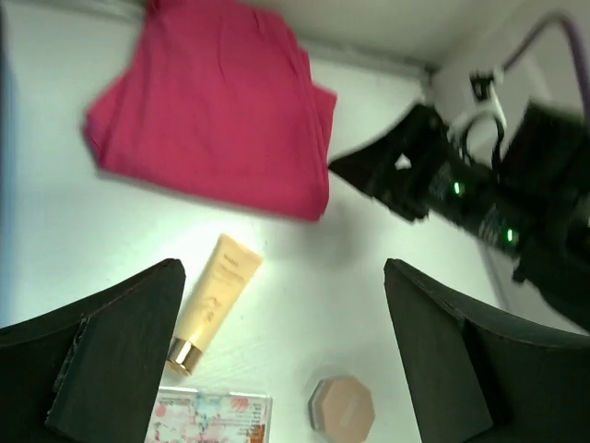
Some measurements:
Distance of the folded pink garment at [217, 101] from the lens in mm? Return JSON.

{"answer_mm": 416}

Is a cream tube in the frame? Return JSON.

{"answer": true}

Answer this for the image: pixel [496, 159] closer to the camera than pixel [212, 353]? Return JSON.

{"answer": true}

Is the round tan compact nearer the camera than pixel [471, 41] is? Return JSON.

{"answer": true}

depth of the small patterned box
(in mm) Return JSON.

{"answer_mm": 322}

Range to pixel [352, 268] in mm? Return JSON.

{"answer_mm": 465}

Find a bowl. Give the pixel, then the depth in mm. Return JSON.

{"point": null, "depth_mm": null}

